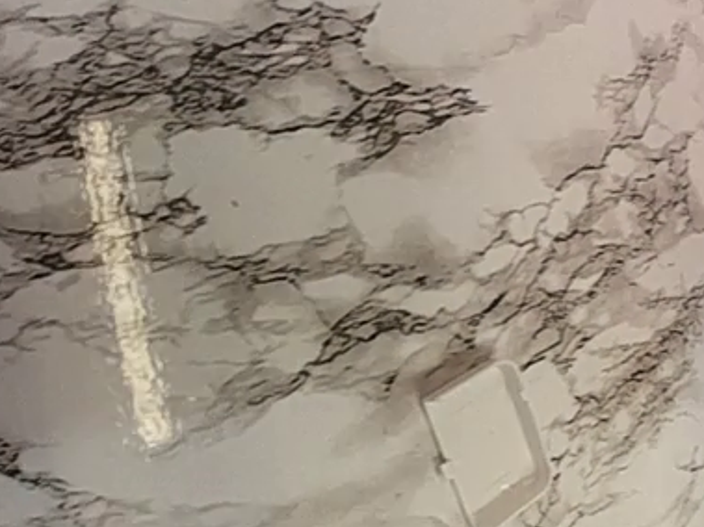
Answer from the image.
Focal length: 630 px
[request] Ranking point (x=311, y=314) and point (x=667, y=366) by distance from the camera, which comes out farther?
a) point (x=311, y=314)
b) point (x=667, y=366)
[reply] b)
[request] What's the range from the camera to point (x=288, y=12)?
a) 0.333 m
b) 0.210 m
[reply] b)
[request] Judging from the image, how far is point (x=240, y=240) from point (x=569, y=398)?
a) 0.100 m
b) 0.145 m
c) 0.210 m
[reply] b)
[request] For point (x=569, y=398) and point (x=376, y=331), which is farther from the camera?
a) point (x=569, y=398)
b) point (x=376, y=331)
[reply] a)
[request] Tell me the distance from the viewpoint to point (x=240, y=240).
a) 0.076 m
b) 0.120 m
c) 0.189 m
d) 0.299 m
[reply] c)
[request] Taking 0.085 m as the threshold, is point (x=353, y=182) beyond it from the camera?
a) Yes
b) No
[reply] a)
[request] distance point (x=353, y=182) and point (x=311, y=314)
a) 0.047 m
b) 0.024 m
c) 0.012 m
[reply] a)
